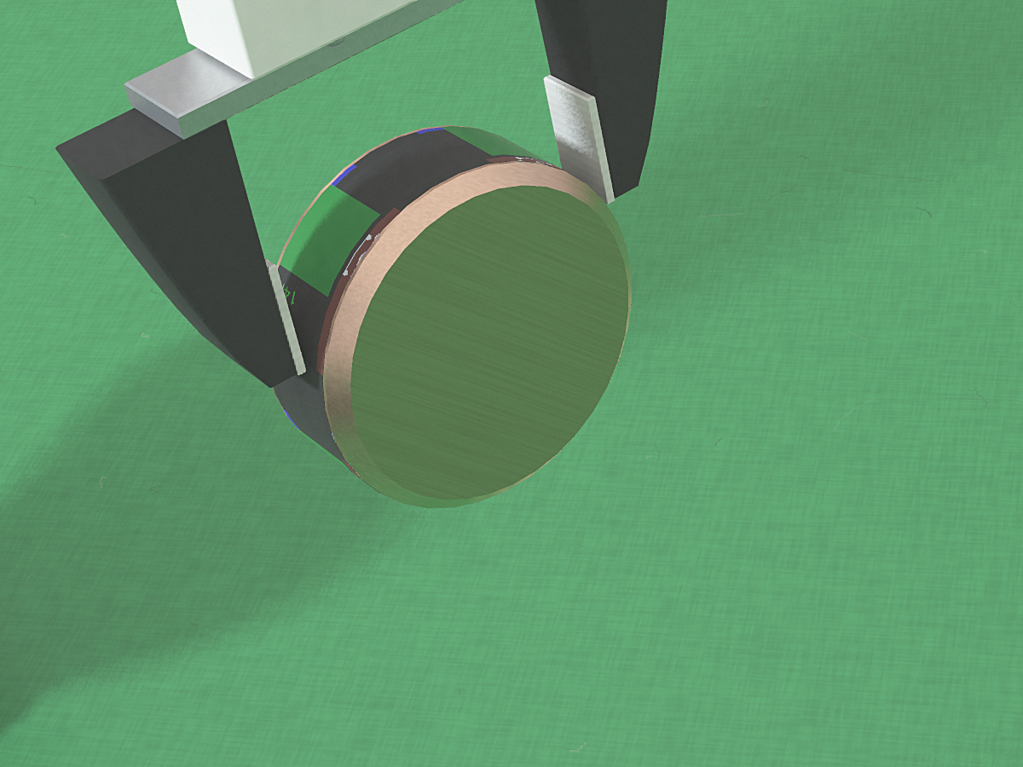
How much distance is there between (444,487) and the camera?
602mm

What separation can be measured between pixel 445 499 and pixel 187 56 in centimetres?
12.2

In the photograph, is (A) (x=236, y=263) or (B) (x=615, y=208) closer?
(A) (x=236, y=263)

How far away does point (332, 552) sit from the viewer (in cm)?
86.5

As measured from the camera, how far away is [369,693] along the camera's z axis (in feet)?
2.65

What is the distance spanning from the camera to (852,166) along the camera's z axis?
1010 millimetres

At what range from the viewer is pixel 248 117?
43.43 inches

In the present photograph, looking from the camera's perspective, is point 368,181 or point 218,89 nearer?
point 218,89

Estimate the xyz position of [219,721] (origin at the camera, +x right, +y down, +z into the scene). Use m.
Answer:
(-0.090, 0.105, 0.808)

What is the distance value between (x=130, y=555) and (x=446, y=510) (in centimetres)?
10.7

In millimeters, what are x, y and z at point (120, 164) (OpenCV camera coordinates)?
(-79, -44, 528)

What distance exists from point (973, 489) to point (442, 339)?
1.030 feet

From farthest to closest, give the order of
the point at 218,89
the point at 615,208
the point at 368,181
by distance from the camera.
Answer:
1. the point at 615,208
2. the point at 368,181
3. the point at 218,89

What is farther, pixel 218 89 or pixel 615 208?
pixel 615 208

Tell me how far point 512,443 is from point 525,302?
0.118ft

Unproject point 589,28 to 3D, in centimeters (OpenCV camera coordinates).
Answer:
(1.7, -7.9, 58.4)

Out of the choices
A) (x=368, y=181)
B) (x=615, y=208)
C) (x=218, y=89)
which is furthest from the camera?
(x=615, y=208)

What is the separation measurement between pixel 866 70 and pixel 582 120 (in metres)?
0.49

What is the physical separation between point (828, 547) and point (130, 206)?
0.36 m

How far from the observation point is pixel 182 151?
533mm

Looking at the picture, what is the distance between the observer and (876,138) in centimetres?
102.4

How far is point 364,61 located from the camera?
44.40 inches

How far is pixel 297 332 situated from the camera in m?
0.58
